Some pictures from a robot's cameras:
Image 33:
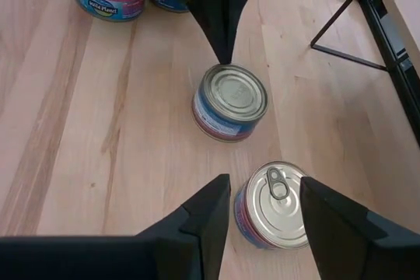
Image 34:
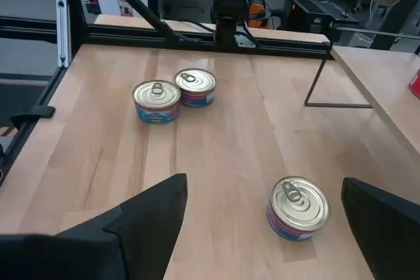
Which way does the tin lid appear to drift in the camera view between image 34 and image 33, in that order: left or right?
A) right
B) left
A
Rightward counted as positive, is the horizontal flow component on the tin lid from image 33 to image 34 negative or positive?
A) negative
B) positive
A
